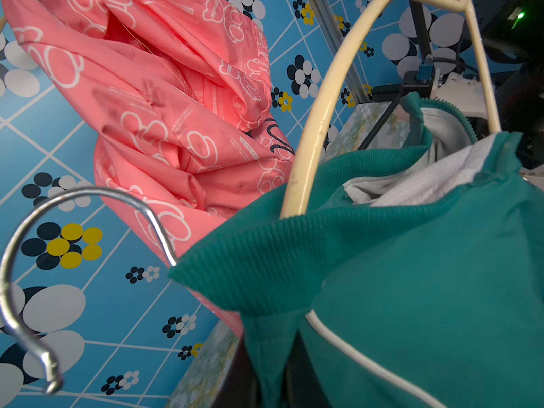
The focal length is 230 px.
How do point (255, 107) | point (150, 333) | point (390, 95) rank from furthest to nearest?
point (390, 95)
point (150, 333)
point (255, 107)

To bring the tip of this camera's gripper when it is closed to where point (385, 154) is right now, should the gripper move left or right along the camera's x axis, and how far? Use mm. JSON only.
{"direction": "right", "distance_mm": 72}

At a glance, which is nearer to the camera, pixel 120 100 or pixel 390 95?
pixel 120 100

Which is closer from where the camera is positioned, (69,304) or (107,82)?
(107,82)

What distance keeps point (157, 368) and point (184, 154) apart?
0.646 metres

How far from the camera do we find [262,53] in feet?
0.968

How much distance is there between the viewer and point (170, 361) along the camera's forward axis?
2.076 ft

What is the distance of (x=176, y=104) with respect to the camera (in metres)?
0.188

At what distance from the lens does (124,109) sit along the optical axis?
0.171m

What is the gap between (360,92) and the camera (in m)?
0.856

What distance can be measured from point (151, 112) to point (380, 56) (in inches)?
31.71

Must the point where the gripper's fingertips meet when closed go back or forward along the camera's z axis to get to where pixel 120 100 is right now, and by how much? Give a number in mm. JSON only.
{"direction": "forward", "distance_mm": 74}

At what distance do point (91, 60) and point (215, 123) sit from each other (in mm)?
104

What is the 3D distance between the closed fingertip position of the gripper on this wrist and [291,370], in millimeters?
33

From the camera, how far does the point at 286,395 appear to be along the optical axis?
0.214 feet

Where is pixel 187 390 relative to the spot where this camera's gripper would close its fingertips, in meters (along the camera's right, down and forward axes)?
(-0.213, 0.394, 0.496)

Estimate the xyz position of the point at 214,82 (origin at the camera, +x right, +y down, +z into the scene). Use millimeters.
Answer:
(-77, -152, 294)

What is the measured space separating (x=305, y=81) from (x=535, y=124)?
0.623 m

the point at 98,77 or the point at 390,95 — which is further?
the point at 390,95

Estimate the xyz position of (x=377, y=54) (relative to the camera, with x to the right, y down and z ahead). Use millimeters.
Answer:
(342, -455, 728)

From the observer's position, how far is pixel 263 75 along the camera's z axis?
0.994ft

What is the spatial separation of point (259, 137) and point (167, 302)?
1.598 feet

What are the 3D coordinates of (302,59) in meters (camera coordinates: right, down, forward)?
(0.095, -0.425, 0.698)

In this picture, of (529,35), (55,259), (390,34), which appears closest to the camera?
(529,35)

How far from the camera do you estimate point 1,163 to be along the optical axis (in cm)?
37.2

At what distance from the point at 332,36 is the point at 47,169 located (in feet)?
2.730

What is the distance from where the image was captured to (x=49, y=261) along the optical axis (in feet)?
1.434
